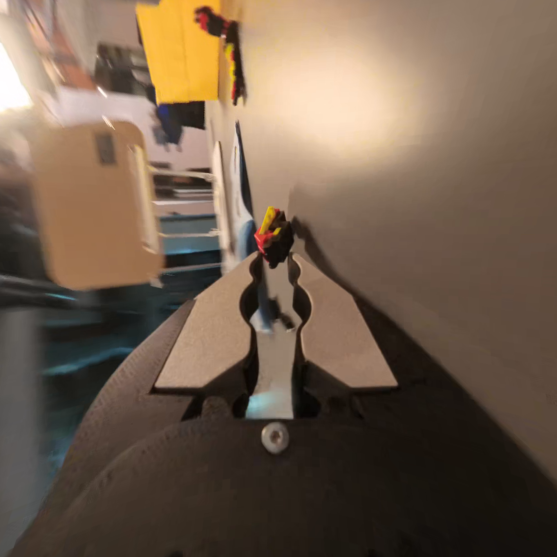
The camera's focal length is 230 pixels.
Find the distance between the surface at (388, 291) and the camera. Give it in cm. 8.6
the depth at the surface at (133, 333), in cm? 490.5
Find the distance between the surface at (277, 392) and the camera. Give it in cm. 27.8
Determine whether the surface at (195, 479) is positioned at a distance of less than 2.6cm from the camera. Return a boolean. False
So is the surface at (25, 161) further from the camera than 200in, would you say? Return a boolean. False
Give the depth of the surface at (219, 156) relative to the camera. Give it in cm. 45.5
